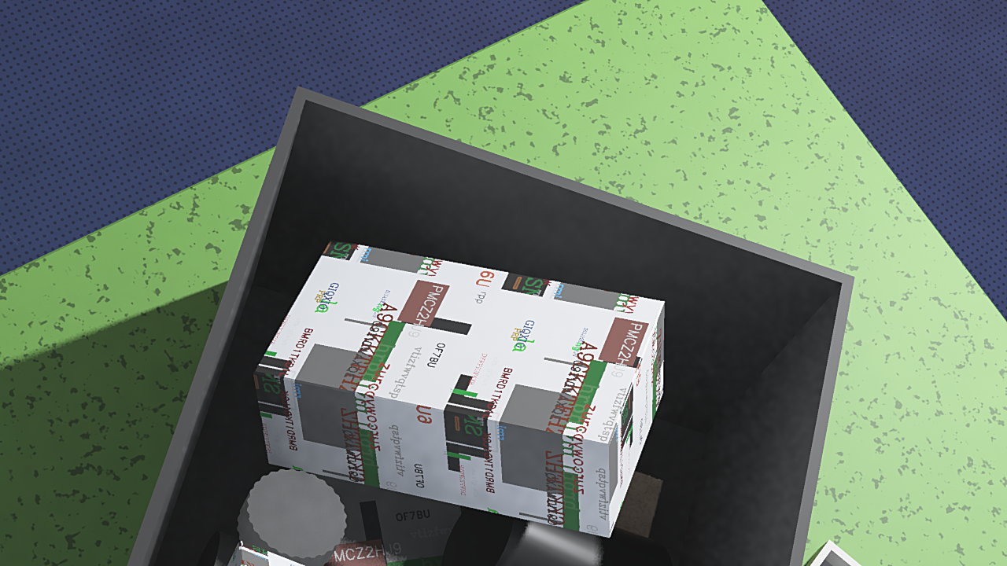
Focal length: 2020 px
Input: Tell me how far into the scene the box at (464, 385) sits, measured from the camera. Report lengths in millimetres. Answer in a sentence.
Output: It's 959 mm away.
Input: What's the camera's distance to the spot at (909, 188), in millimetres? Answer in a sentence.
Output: That's 2363 mm.
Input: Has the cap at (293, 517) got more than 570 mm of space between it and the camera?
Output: yes
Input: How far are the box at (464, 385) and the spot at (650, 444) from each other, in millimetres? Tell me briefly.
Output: Close to 280 mm.
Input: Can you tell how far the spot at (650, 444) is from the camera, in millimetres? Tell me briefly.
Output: Close to 1214 mm.
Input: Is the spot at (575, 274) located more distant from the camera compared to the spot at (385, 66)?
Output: no
